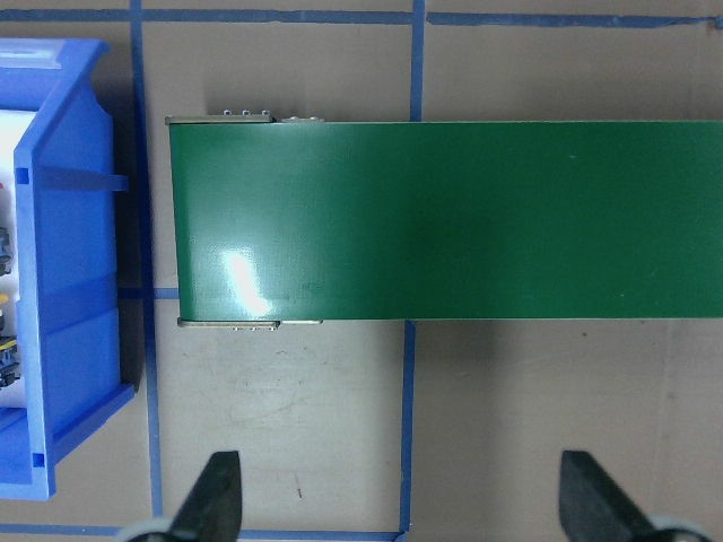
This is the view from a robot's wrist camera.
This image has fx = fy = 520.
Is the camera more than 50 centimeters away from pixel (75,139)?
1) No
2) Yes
1) No
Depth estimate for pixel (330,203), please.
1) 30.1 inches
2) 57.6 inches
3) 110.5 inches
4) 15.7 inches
4) 15.7 inches
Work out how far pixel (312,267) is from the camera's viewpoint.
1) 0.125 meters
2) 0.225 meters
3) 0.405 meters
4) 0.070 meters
3) 0.405 meters
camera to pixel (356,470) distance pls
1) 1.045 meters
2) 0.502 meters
2) 0.502 meters
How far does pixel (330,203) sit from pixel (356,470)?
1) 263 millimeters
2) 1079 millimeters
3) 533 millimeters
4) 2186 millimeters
1) 263 millimeters
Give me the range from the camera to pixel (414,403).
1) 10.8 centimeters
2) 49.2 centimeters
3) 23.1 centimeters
2) 49.2 centimeters
